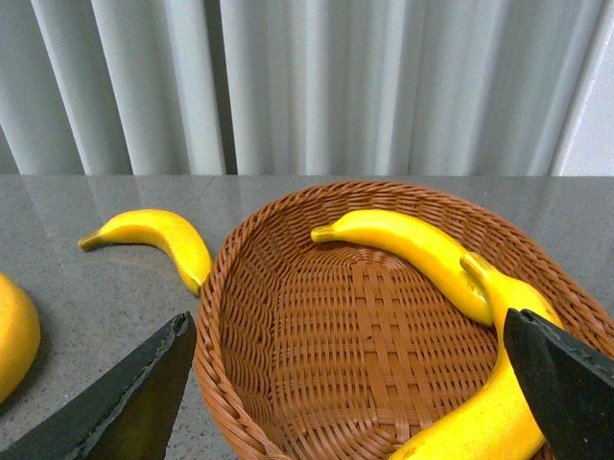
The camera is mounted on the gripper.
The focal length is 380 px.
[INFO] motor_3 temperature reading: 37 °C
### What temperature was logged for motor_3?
The logged temperature for motor_3 was 37 °C.

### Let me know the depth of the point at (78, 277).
385 mm

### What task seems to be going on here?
Putting fruit into a basket

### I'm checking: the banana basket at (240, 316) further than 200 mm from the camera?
yes

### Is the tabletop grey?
Yes, the tabletop is grey.

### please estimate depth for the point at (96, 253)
424 mm

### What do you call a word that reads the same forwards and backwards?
A palindrome

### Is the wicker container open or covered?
It is open, with no lid on top.

